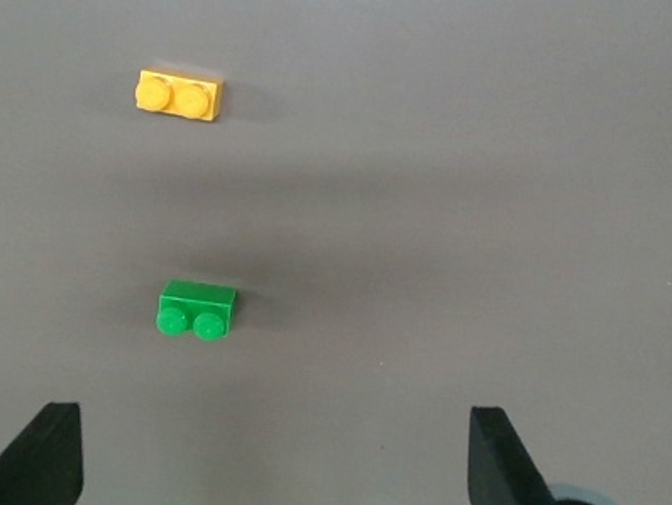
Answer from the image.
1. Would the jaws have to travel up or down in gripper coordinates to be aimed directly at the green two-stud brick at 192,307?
down
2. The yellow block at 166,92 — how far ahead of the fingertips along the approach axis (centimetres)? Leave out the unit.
37.4
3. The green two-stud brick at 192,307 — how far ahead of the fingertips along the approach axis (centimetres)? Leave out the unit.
40.3
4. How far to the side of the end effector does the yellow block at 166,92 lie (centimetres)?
11.4 to the left
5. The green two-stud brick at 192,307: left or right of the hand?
left
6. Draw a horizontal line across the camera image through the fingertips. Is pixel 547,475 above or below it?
below
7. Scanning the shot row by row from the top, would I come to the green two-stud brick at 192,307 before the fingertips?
yes
